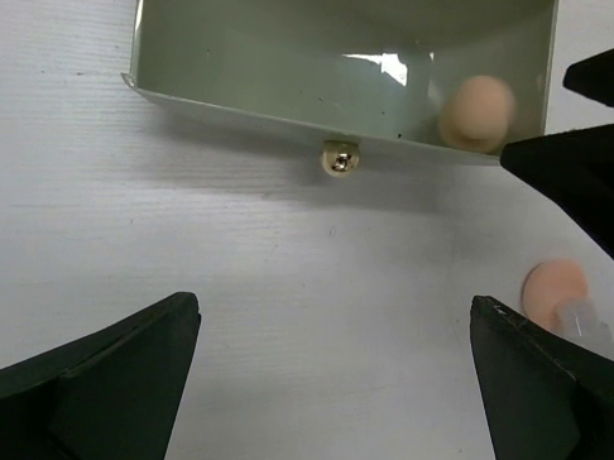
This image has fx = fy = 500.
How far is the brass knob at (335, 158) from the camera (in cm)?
27.6
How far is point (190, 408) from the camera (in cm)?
30.1
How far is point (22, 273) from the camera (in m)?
0.269
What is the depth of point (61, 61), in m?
0.271
